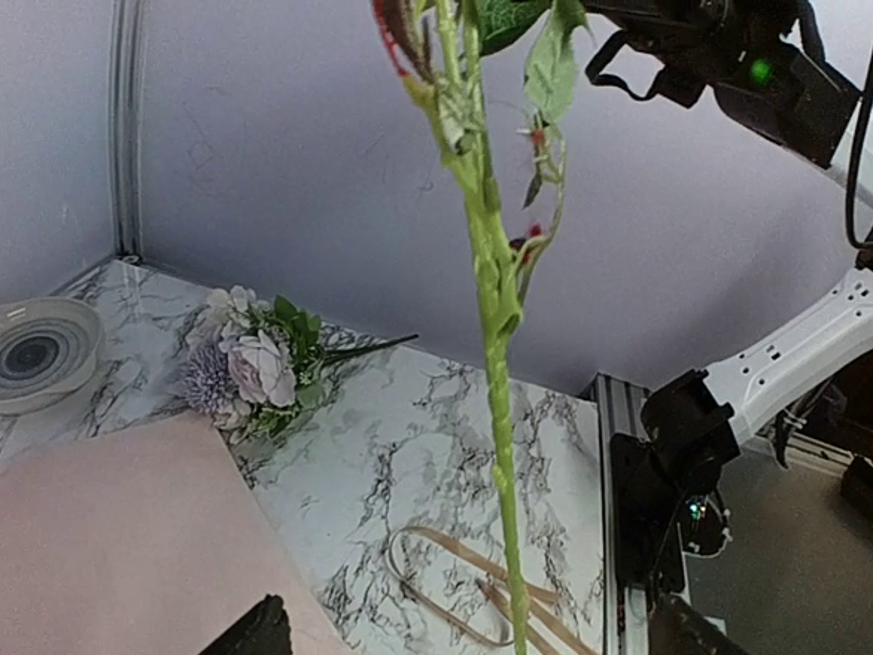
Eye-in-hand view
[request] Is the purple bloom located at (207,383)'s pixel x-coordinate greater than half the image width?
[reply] No
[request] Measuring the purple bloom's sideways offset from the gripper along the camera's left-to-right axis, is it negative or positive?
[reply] Negative
